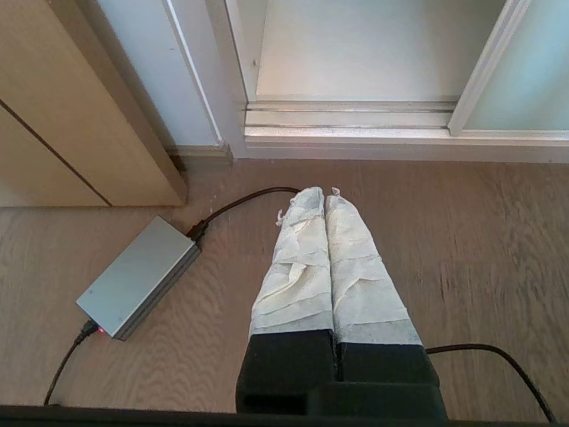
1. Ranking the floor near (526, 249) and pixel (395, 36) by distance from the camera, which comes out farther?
Pixel (395, 36).
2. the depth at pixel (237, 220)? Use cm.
79.9 cm.
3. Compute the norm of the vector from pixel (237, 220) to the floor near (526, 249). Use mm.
569 mm.
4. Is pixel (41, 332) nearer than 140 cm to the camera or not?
Yes.
